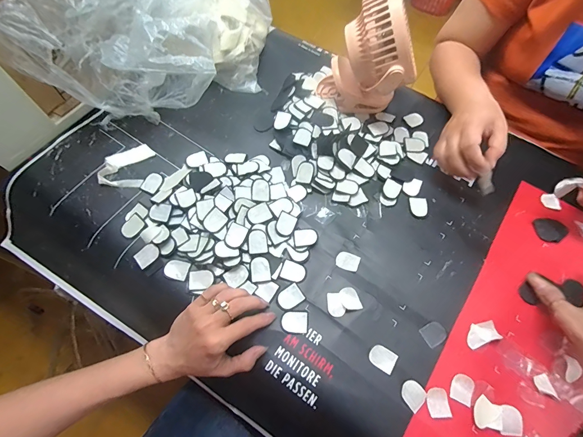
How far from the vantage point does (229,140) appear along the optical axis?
0.49 m

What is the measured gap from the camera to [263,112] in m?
0.52

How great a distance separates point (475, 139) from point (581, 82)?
0.22 meters

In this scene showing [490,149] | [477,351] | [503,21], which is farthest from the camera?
[503,21]

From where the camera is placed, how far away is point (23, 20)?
0.37 meters

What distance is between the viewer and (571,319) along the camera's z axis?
0.33 meters

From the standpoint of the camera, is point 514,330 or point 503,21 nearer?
point 514,330

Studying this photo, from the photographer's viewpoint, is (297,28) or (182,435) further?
(297,28)

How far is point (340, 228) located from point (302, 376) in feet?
0.63

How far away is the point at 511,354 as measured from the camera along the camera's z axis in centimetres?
37.0

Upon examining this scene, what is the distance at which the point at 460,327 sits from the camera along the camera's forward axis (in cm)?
38.3

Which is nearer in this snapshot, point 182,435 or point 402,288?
point 402,288

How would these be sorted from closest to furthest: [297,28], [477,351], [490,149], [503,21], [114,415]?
[477,351] → [490,149] → [503,21] → [114,415] → [297,28]

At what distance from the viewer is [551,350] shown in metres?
0.37

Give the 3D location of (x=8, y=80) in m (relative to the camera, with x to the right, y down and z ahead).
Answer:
(-0.403, -0.197, 0.448)

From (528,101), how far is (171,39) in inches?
22.36

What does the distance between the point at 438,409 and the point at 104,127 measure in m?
0.59

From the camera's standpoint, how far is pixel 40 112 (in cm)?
49.2

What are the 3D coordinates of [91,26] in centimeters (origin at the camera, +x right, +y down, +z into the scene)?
(-27.5, -26.4, 43.3)

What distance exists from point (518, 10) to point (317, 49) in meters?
0.31

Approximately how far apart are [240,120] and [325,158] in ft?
0.51

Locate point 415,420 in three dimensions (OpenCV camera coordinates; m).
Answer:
(0.133, 0.218, 0.339)

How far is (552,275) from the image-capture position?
16.23 inches
